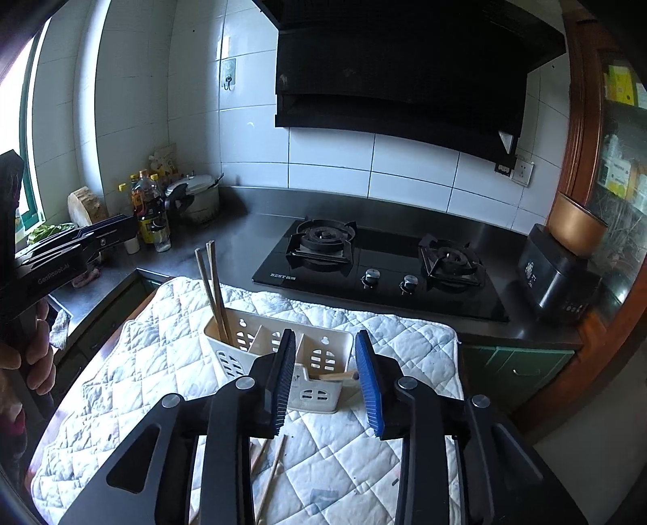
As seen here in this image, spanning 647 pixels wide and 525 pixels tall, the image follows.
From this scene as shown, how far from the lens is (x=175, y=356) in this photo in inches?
16.14

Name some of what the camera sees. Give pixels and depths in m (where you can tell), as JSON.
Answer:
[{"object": "black two-burner gas hob", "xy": [380, 266]}, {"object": "wooden utensil", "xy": [337, 376], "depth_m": 0.298}, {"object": "black rice cooker", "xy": [554, 275]}, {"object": "copper pot", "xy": [578, 222]}, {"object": "white slotted utensil holder", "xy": [307, 351], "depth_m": 0.339}, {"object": "steel counter", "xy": [242, 230], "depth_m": 0.912}]

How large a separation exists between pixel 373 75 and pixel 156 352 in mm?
960

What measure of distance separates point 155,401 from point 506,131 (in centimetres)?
120.9

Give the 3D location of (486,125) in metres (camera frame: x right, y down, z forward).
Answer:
(0.560, -0.509, 0.596)

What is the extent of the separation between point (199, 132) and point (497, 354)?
4.620ft

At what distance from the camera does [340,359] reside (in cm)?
33.2

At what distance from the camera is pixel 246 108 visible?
813 millimetres

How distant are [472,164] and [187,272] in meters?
1.065

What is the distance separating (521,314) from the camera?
58.0 cm

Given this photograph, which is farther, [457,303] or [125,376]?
[457,303]

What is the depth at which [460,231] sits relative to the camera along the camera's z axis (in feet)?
2.910

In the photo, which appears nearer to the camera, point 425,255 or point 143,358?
point 143,358

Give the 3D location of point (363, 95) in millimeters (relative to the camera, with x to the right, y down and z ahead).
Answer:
(134, -585, 647)

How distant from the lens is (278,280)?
663 mm

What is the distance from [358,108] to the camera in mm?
698

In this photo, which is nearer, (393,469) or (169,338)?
(393,469)

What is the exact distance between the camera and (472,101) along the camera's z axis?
55.7cm
